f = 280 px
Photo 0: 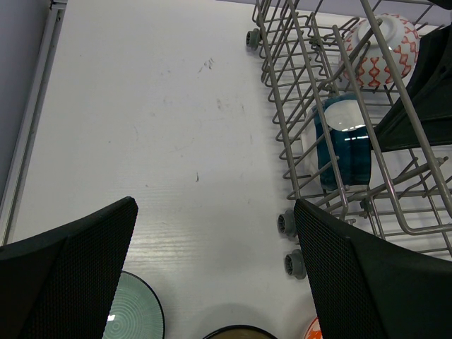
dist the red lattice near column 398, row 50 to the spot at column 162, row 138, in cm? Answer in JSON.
{"result_cm": 36.4}

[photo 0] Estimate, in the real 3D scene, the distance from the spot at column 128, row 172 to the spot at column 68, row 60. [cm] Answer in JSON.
{"result_cm": 22.2}

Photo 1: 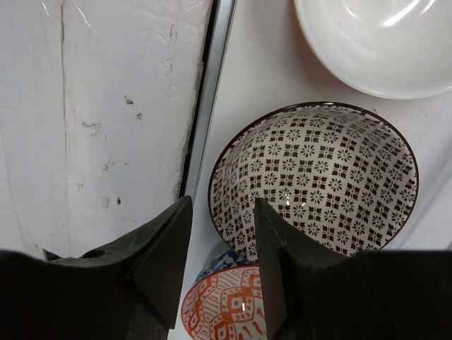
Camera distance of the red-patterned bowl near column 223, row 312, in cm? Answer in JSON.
{"result_cm": 26.1}

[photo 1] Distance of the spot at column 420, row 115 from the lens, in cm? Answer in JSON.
{"result_cm": 19.2}

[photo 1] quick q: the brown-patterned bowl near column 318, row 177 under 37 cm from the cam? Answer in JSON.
{"result": true}

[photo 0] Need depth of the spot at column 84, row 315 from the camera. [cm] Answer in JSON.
{"result_cm": 9.6}

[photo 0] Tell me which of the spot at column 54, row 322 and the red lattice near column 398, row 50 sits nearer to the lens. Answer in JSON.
{"result": "spot at column 54, row 322"}

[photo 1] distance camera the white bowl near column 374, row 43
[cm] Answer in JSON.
{"result_cm": 15.9}

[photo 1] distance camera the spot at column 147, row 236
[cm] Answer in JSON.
{"result_cm": 9.1}

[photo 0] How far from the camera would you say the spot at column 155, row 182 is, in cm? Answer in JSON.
{"result_cm": 37.9}

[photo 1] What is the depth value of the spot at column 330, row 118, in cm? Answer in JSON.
{"result_cm": 16.9}

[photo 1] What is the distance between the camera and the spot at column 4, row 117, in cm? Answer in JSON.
{"result_cm": 20.8}

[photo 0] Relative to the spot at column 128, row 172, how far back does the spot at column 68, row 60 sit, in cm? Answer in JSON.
{"result_cm": 5.7}

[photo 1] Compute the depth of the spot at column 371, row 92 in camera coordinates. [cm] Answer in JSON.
{"result_cm": 13.3}

